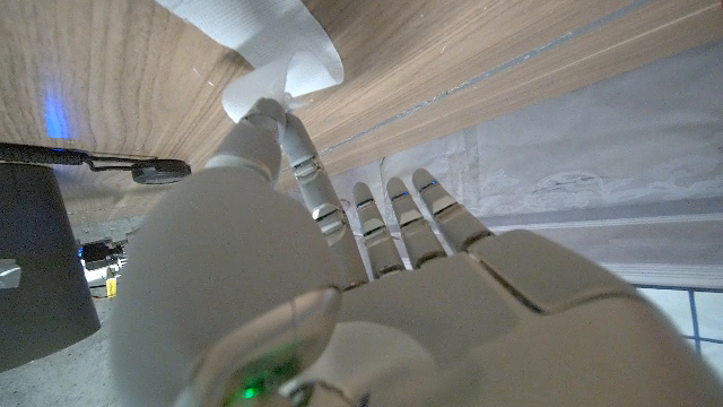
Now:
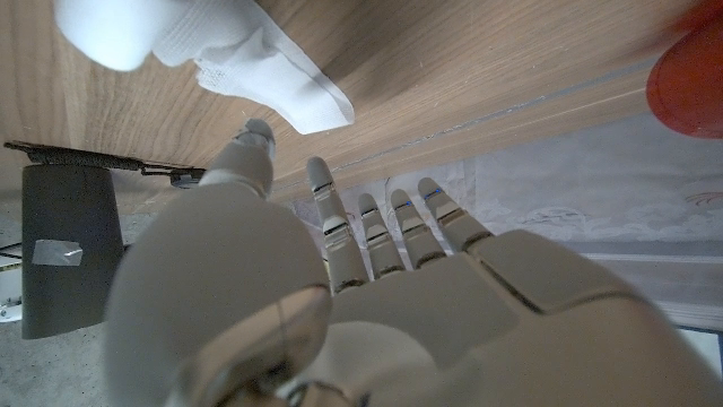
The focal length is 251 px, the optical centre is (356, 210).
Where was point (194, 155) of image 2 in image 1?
[152, 141]
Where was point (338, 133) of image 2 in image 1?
[324, 100]
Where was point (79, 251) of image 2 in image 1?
[16, 270]
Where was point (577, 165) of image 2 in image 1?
[592, 124]
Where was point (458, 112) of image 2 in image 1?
[467, 62]
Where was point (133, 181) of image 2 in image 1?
[91, 181]
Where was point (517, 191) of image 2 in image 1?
[526, 159]
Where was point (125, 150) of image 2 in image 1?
[57, 139]
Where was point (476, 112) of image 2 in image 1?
[488, 61]
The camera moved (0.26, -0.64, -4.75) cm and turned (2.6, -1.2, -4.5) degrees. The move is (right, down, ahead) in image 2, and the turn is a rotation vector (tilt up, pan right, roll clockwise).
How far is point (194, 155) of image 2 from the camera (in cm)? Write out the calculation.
Match in image 1: (152, 141)
Lens distortion: small
With the camera's turn undone = (152, 141) rotated by (-2.6, 1.2, 4.5) degrees = (168, 139)
Disparity in x = 168 - 194 = -26 px
Pixels from centre = 168 - 356 = -188 px
Depth = (focal length * move right - pixels from centre * move ahead) / disparity = (251 * 0.26 - (-188) * (-4.75)) / (-26) = (65.26 - 893) / (-26) = -827.74 / (-26) = 31.8 cm
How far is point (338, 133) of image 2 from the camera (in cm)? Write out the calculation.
Match in image 1: (324, 100)
Lens distortion: small, but non-square pixels can throw off triangulation
Estimated depth: about 30.7 cm
